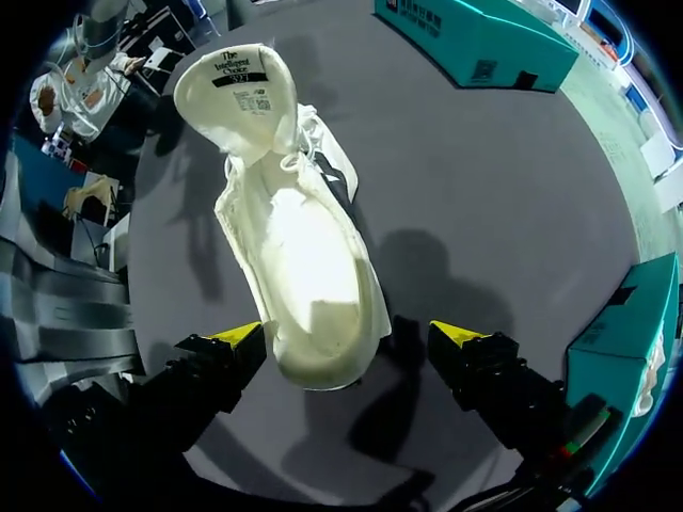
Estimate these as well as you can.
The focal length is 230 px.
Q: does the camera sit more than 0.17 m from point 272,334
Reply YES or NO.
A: NO
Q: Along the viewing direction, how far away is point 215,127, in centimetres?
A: ~11.5 cm
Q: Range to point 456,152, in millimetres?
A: ~229 mm
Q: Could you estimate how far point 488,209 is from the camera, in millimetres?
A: ~211 mm
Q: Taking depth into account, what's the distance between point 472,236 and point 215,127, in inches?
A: ~9.6 in
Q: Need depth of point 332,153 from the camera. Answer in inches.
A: ~7.8 in
